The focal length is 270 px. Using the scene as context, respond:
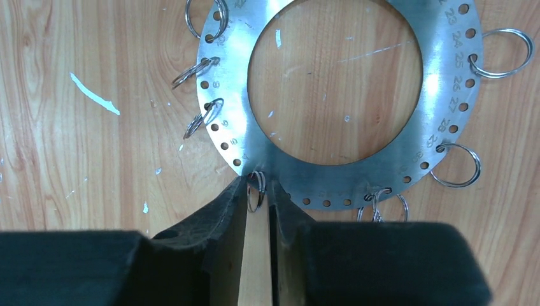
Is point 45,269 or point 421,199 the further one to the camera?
point 421,199

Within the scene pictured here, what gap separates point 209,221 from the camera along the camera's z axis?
88 mm

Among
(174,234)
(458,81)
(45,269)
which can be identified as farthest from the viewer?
(458,81)

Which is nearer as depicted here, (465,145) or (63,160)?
(465,145)

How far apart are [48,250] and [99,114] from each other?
0.475 ft

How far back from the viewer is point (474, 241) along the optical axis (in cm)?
15.5

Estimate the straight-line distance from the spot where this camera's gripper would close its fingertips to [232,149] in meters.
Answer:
0.023

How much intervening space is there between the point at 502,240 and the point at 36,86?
279 millimetres

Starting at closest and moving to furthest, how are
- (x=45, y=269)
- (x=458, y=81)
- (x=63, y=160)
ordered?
(x=45, y=269)
(x=458, y=81)
(x=63, y=160)

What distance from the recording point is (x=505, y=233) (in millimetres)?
152

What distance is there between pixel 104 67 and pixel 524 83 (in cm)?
21.6

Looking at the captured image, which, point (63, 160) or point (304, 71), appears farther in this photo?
point (63, 160)

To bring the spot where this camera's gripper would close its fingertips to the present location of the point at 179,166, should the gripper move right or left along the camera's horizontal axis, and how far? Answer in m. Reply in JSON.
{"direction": "left", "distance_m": 0.045}

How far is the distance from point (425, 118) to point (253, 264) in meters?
0.129

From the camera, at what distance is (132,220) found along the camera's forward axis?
0.559 ft

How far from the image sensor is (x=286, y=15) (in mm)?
134

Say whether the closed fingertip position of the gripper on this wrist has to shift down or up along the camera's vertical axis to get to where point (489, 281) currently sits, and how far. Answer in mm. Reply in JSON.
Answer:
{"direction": "down", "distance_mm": 59}

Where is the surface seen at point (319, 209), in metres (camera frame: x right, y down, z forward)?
(0.030, 0.033, 0.156)

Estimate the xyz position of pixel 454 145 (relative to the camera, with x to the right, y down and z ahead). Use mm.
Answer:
(97, -3, 140)

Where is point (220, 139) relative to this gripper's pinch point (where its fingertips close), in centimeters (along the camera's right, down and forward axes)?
(-2.0, -2.4, 0.2)

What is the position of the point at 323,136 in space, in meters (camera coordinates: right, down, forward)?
(0.030, -0.008, 0.148)

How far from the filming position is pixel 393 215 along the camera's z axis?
155mm

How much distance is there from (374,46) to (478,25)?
47 mm

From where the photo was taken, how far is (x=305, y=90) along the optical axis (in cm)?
14.2

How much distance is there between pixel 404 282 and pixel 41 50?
196mm

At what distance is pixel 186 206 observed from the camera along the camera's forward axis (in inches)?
6.49

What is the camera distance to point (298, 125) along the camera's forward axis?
0.147 metres
